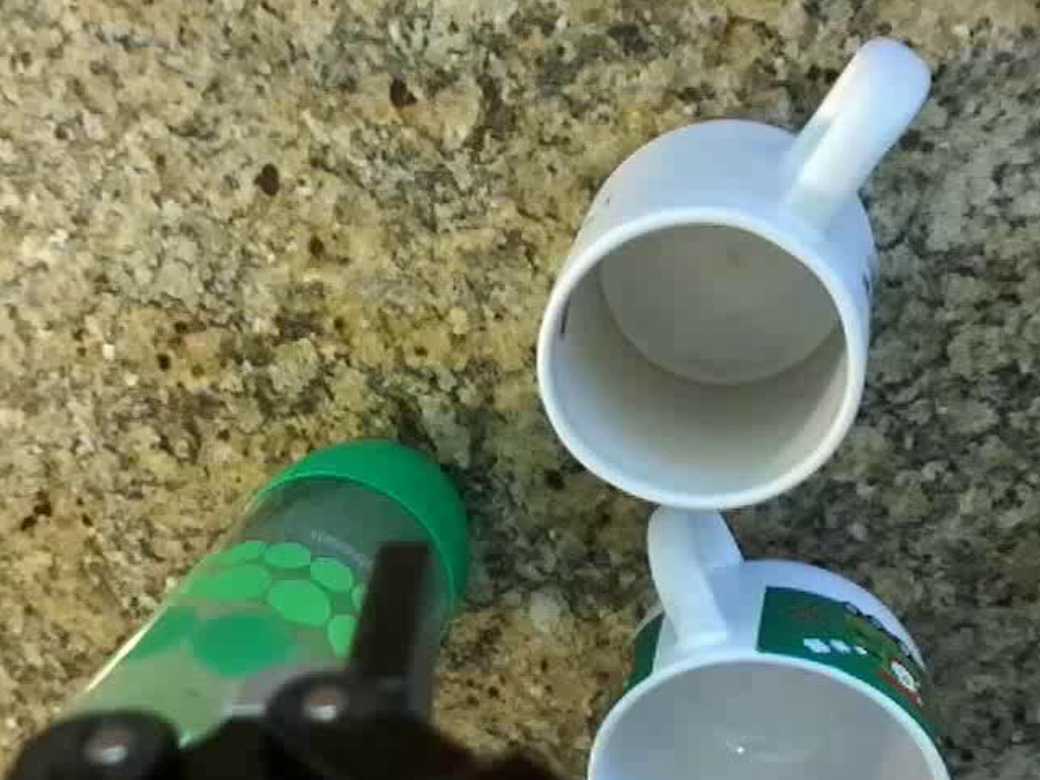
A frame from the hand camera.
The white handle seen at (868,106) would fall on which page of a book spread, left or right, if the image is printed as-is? right
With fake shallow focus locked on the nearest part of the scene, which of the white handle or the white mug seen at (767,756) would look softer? the white mug
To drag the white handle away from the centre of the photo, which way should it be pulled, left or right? right
